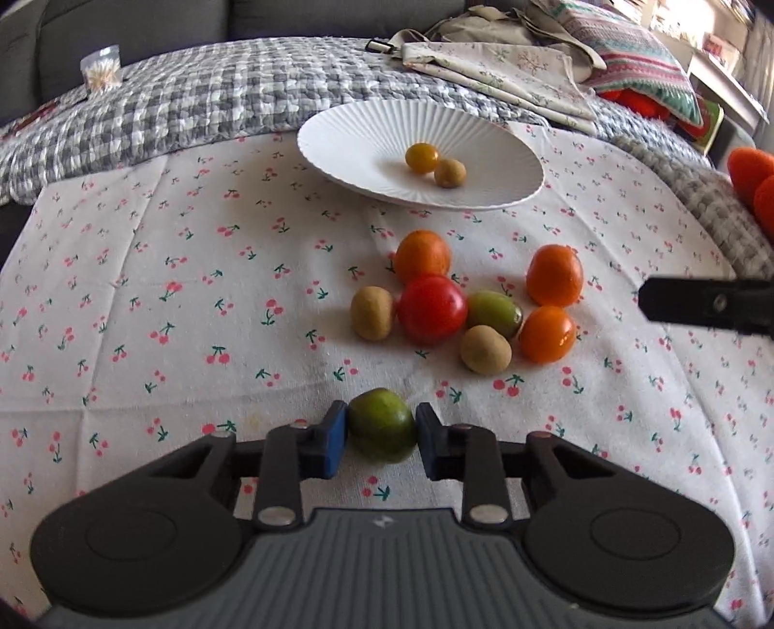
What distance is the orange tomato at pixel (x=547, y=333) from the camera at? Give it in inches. 7.4 in from the camera.
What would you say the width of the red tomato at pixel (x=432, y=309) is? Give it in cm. I'd say 3.8 cm.
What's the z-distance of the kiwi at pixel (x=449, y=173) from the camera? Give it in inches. Maybe 11.2 in.
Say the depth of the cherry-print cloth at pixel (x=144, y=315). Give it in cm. 19.8 cm or so.
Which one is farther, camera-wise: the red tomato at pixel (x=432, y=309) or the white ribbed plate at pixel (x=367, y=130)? The white ribbed plate is further away.
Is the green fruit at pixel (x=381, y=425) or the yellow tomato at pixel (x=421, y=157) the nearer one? Closer: the green fruit
